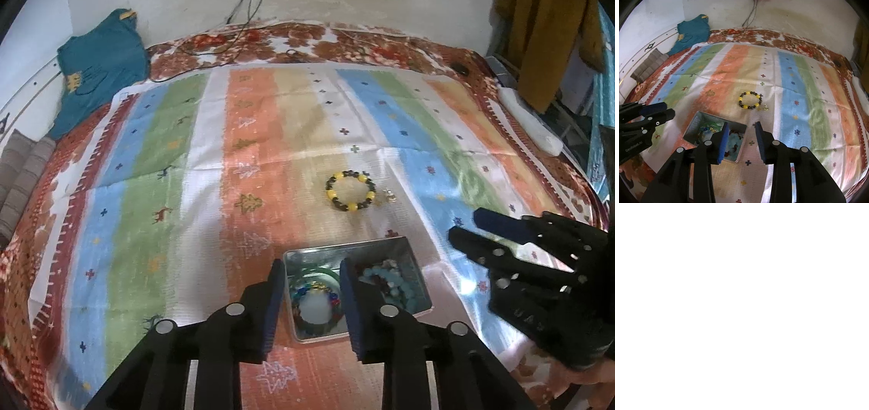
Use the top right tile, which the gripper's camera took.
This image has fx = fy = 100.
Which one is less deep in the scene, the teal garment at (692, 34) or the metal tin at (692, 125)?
The metal tin

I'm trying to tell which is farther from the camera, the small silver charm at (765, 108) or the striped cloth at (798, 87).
The striped cloth

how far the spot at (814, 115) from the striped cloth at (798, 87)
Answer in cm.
Approx. 14.0 cm

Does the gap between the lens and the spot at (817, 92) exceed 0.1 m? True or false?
True

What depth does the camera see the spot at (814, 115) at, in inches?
Approx. 11.5 in

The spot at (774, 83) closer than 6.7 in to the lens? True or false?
False

